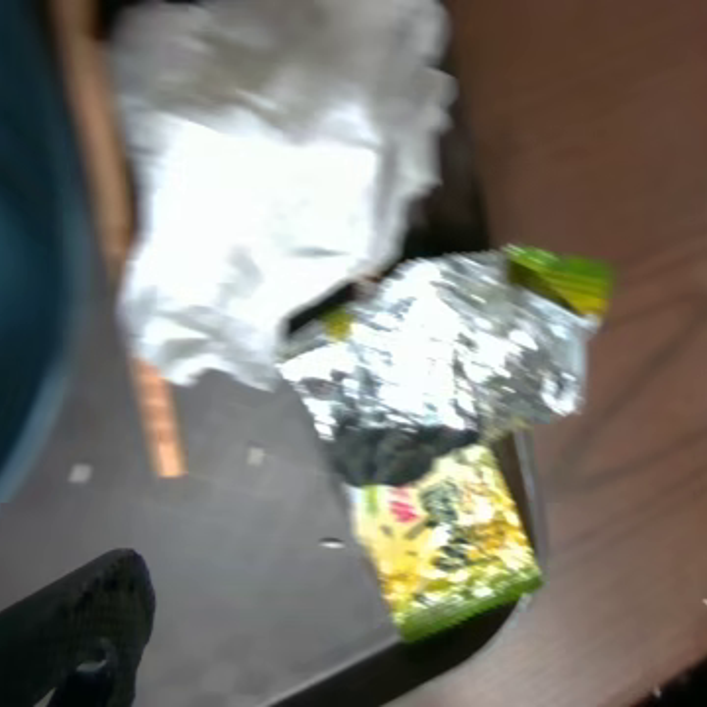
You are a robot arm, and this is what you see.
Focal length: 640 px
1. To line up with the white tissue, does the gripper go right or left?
left
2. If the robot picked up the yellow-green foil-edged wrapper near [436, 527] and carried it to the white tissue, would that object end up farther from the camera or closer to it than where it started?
closer
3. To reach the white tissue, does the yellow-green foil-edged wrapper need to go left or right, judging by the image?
left
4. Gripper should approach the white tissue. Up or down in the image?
up
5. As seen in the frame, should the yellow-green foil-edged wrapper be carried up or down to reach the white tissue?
up
